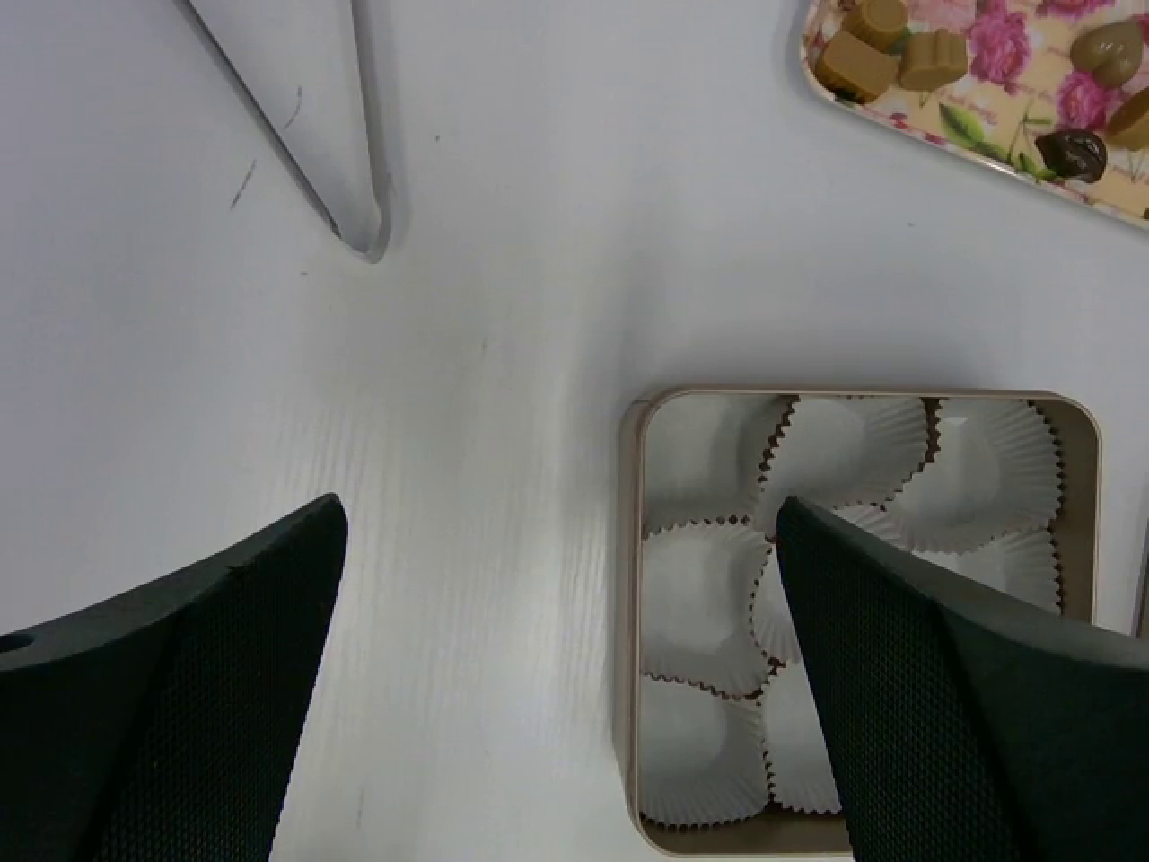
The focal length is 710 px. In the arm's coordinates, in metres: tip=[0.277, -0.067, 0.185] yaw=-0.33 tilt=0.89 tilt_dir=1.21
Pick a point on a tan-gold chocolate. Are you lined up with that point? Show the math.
Tan-gold chocolate: at (936, 61)
Where the gripper would land if lowered vertically: (545, 481)
Gap right in the image ≈ 0.164 m
Gap up in the image ≈ 0.180 m
Image right, in the arm's axes = (cos(yaw), sin(yaw)) = (cos(-0.33), sin(-0.33)) = (0.946, -0.324)
Image up, in the arm's axes = (-sin(yaw), cos(yaw)) = (0.324, 0.946)
Move = gap right * image right + gap up * image up = 0.164 * (0.946, -0.324) + 0.180 * (0.324, 0.946) = (0.213, 0.117) m
Goal = tip + move = (0.277, -0.067) + (0.213, 0.117) = (0.490, 0.050) m
Length of the move = sqrt(0.213^2 + 0.117^2) = 0.243 m
Lined up (within 0.02 m)? 0.243 >= 0.02, so no
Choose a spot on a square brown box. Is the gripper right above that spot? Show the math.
Square brown box: at (780, 834)
Where the gripper would land if lowered vertically: (545, 481)
Gap right in the image ≈ 0.097 m
Gap up in the image ≈ -0.144 m
Image right, in the arm's axes = (cos(yaw), sin(yaw)) = (cos(-0.33), sin(-0.33)) = (0.946, -0.324)
Image up, in the arm's axes = (-sin(yaw), cos(yaw)) = (0.324, 0.946)
Move = gap right * image right + gap up * image up = 0.097 * (0.946, -0.324) + (-0.144) * (0.324, 0.946) = (0.045, -0.168) m
Goal = tip + move = (0.277, -0.067) + (0.045, -0.168) = (0.322, -0.235) m
Length of the move = sqrt(0.045^2 + (-0.168)^2) = 0.174 m
Lined up (within 0.02 m)? 0.174 >= 0.02, so no
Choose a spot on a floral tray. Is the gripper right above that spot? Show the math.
Floral tray: at (1024, 90)
Where the gripper would land if lowered vertically: (545, 481)
Gap right in the image ≈ 0.216 m
Gap up in the image ≈ 0.180 m
Image right, in the arm's axes = (cos(yaw), sin(yaw)) = (cos(-0.33), sin(-0.33)) = (0.946, -0.324)
Image up, in the arm's axes = (-sin(yaw), cos(yaw)) = (0.324, 0.946)
Move = gap right * image right + gap up * image up = 0.216 * (0.946, -0.324) + 0.180 * (0.324, 0.946) = (0.263, 0.100) m
Goal = tip + move = (0.277, -0.067) + (0.263, 0.100) = (0.540, 0.033) m
Length of the move = sqrt(0.263^2 + 0.100^2) = 0.281 m
Lined up (within 0.02 m)? 0.281 >= 0.02, so no
